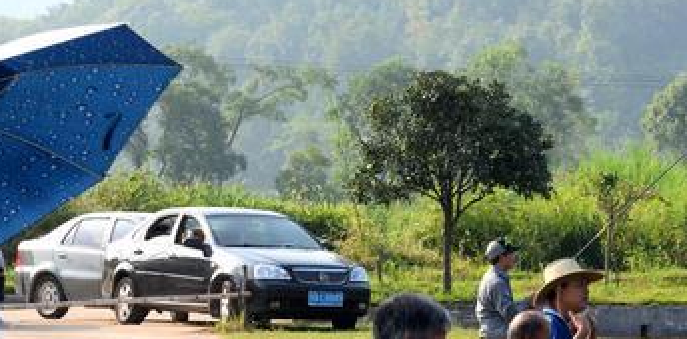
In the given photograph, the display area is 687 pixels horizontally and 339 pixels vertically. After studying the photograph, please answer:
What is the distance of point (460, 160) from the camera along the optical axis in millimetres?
32996

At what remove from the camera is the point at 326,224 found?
137ft

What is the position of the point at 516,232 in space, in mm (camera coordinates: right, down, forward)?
(3187, 1162, 40363)

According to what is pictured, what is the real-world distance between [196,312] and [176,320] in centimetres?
28

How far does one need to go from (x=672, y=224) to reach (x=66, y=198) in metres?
33.6

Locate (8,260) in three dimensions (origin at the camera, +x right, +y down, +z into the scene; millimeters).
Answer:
(-6152, 1679, 40957)

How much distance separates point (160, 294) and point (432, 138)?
6.12m

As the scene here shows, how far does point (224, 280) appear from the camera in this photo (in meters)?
27.1

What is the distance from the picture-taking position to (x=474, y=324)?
30.4 m

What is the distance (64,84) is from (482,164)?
82.0 ft

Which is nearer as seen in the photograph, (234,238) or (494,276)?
(494,276)

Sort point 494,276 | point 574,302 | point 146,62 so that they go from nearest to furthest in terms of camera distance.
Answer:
point 146,62
point 574,302
point 494,276

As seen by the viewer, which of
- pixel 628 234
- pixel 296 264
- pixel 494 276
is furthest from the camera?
pixel 628 234

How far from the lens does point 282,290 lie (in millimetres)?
26407

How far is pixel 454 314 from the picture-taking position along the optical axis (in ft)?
101

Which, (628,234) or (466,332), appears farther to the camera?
(628,234)

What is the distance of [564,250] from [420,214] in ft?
15.7

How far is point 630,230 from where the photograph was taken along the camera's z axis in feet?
132

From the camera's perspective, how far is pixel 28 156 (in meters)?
8.35

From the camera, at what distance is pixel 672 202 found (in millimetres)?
42605

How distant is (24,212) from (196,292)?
1981 cm

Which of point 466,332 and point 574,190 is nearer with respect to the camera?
point 466,332

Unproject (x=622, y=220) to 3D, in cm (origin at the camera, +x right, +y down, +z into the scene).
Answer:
(503, 92, 3938)
